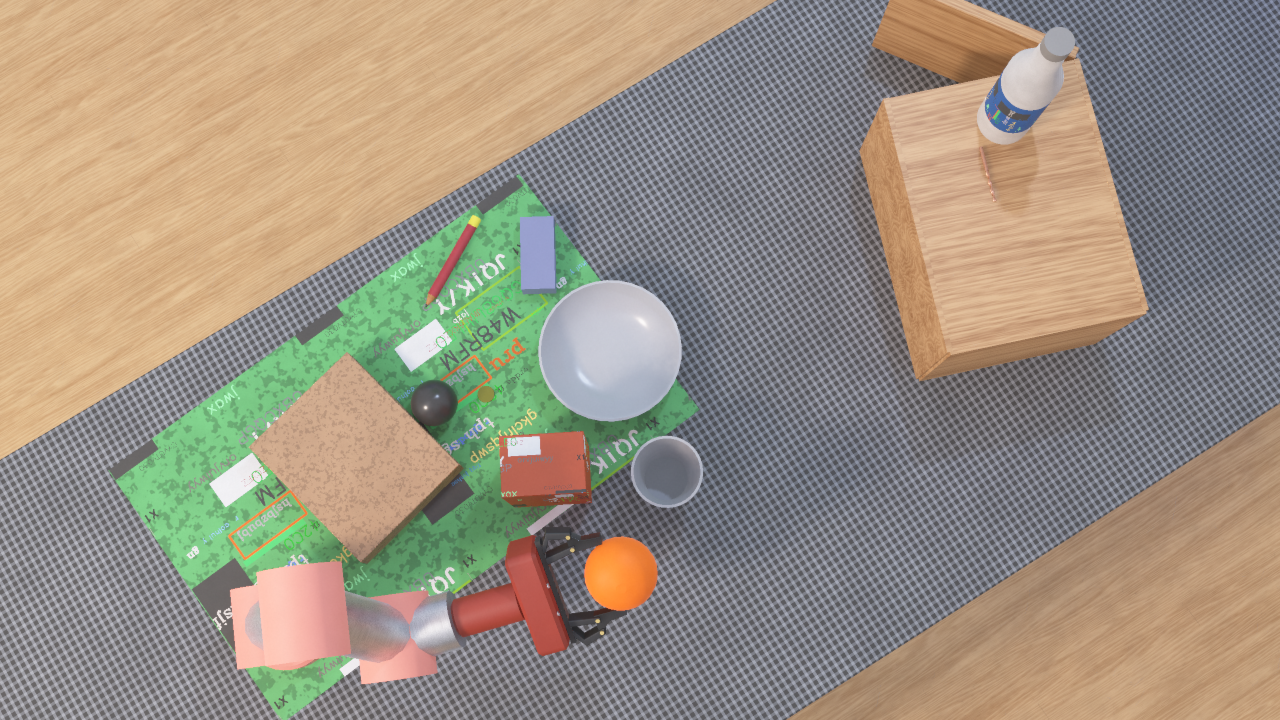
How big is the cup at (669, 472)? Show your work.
True span ≈ 8.4 cm
Edge pixels: (631, 472), (702, 472)
Apparent span = 702 - 631 = 71 px
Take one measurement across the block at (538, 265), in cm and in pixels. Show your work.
True span ≈ 9.5 cm
Edge pixels: (537, 217), (539, 293)
Apparent span = sqrt((539 - 537)^2 + (293 - 217)^2) = 76 px
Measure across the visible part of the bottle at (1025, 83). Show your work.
True span ≈ 5.8 cm
Edge pixels: (1004, 69), (1051, 100)
Apparent span = sqrt((1051 - 1004)^2 + (100 - 69)^2) = 56 px
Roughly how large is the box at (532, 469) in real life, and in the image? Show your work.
True span ≈ 10.0 cm
Edge pixels: (500, 472), (589, 466)
Apparent span = sqrt((589 - 500)^2 + (472 - 466)^2) = 89 px
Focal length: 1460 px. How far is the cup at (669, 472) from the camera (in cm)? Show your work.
Distance from the camera = focal length * true span / apparent span = 1460 * 8.4 / 71 = 172.7 cm
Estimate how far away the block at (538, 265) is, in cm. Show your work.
Distance from the camera = focal length * true span / apparent span = 1460 * 9.5 / 76 = 182.5 cm
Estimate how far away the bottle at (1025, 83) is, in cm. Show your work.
Distance from the camera = focal length * true span / apparent span = 1460 * 5.8 / 56 = 151.2 cm
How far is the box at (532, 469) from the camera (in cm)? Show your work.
Distance from the camera = focal length * true span / apparent span = 1460 * 10.0 / 89 = 164.0 cm
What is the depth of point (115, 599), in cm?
176.2
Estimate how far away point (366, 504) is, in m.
1.731
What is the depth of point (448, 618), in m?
1.535
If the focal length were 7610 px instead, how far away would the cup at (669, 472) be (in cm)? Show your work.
Distance from the camera = focal length * true span / apparent span = 7610 * 8.4 / 71 = 900.3 cm
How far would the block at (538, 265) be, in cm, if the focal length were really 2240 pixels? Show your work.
Distance from the camera = focal length * true span / apparent span = 2240 * 9.5 / 76 = 280.0 cm
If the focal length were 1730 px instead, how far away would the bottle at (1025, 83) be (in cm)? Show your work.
Distance from the camera = focal length * true span / apparent span = 1730 * 5.8 / 56 = 179.2 cm
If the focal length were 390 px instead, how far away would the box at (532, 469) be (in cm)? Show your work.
Distance from the camera = focal length * true span / apparent span = 390 * 10.0 / 89 = 43.8 cm
